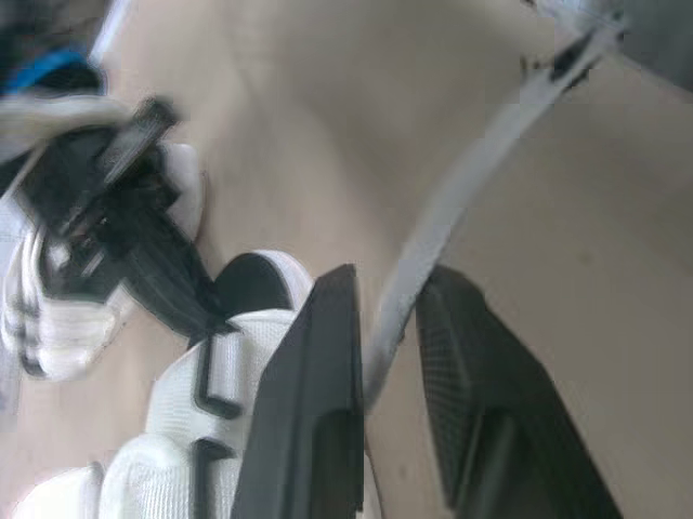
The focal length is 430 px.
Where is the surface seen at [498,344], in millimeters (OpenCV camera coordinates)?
(24, 14, 68)

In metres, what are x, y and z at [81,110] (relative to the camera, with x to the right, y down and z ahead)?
(-0.110, -0.058, 0.173)

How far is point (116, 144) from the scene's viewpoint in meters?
0.169

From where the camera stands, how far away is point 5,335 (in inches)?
11.15

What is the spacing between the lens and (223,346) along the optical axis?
0.500ft

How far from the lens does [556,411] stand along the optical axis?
0.201ft

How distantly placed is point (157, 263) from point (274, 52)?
0.137m

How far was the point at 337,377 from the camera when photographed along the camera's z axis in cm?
6.2

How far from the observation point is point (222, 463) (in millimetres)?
120

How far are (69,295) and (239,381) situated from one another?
0.169 m

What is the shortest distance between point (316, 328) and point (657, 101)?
0.336 ft

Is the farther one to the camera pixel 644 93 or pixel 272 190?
pixel 272 190

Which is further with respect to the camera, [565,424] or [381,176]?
[381,176]

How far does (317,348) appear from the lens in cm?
6.8

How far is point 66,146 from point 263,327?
107 mm

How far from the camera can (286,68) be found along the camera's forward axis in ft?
0.759

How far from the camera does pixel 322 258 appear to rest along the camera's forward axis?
0.617 ft

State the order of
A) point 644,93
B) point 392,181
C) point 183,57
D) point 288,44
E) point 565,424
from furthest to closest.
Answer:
point 183,57 → point 288,44 → point 392,181 → point 644,93 → point 565,424

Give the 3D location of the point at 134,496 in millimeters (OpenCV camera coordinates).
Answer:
(-60, 68, 116)

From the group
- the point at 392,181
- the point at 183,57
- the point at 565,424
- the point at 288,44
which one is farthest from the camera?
the point at 183,57

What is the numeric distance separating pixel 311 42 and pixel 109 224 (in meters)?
0.132

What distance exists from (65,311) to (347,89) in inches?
8.71

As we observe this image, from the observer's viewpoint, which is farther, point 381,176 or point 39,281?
point 39,281
